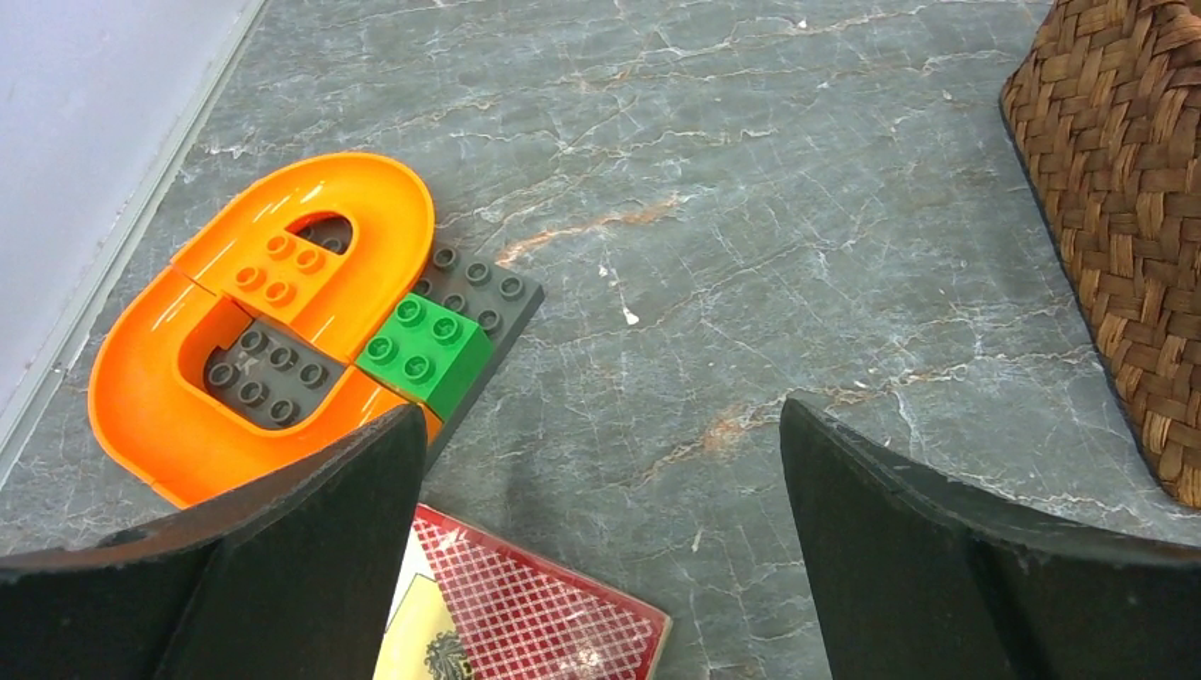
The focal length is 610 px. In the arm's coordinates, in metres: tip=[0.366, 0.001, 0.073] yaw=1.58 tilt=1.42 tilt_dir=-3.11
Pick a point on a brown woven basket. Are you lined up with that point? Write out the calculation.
Brown woven basket: pixel (1102, 91)
Where the gripper would land, going straight down: (625, 492)
Gap right in the picture ~ 0.164 m
Gap up in the picture ~ 0.112 m
Picture right, in the arm's axes = (cos(yaw), sin(yaw)) = (cos(1.58), sin(1.58)) = (-0.009, 1.000)
Picture up, in the arm's axes = (-sin(yaw), cos(yaw)) = (-1.000, -0.009)
Move = gap right * picture right + gap up * picture up = 0.164 * (-0.009, 1.000) + 0.112 * (-1.000, -0.009) = (-0.113, 0.163) m
Goal = tip + move = (0.366, 0.001) + (-0.113, 0.163) = (0.253, 0.164) m
Distance to move = sqrt((-0.113)**2 + 0.163**2) = 0.198 m
Lined up (within 0.02 m)? 0.198 >= 0.02, so no
